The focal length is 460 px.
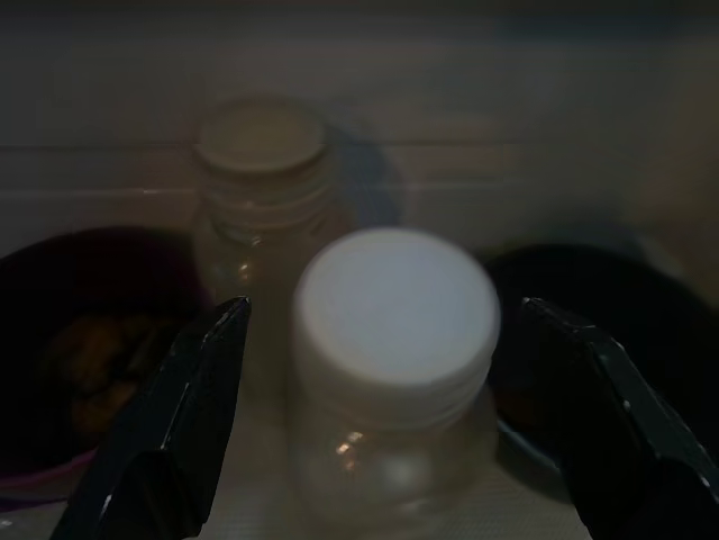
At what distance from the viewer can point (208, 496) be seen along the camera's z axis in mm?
73

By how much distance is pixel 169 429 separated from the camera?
6.4 centimetres

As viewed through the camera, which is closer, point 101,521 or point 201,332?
point 101,521

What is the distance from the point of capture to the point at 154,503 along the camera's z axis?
0.06 metres

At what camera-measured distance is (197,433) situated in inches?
2.81

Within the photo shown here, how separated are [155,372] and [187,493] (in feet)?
0.06

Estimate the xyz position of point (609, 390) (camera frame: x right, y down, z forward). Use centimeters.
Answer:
(3.8, 1.9, 7.1)

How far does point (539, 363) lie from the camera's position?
0.09 meters

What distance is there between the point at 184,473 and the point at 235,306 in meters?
0.04

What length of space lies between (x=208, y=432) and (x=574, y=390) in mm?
63

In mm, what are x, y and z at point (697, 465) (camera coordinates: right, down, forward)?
(44, 26, 59)

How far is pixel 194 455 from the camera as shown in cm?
7.0

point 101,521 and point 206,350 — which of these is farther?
point 206,350

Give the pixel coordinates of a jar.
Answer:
(393, 339)

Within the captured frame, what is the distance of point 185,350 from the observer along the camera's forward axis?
77mm

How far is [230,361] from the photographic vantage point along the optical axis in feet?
0.29

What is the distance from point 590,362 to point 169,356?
0.07m
